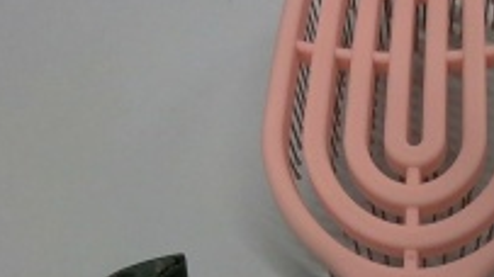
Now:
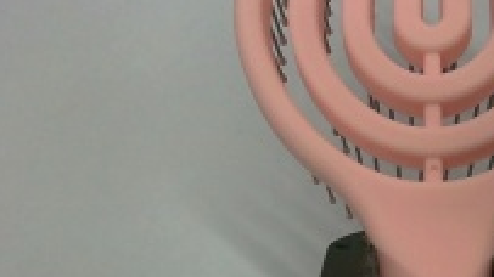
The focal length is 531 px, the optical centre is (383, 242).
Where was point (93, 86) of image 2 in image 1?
[6, 98]
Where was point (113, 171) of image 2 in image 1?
[26, 186]
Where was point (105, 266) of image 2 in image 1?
out of view
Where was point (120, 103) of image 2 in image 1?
[35, 115]
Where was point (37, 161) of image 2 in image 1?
out of view
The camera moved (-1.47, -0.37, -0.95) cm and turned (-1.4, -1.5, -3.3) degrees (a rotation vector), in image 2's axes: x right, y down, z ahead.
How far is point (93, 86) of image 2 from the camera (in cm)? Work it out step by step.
In image 1: (6, 98)
Lens distortion: small
With the camera's turn undone = (6, 98) rotated by (1.4, 1.5, 3.3) degrees = (33, 66)
Shift in x = 33 - 93 = -60 px
Pixels from centre = 33 - 383 = -350 px
Depth = (focal length * move right - pixels from centre * move ahead) / shift = (531 * (-1.47) - (-350) * (-0.95)) / (-60) = (-780.57 - 332.5) / (-60) = -1113.07 / (-60) = 18.6 cm
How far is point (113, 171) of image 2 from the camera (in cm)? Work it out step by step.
In image 1: (26, 186)
Lens distortion: small
With the camera's turn undone = (26, 186) rotated by (1.4, 1.5, 3.3) degrees = (49, 154)
Shift in x = 49 - 113 = -64 px
Pixels from centre = 49 - 383 = -334 px
Depth = (focal length * move right - pixels from centre * move ahead) / shift = (531 * (-1.47) - (-334) * (-0.95)) / (-64) = (-780.57 - 317.3) / (-64) = -1097.87 / (-64) = 17.2 cm
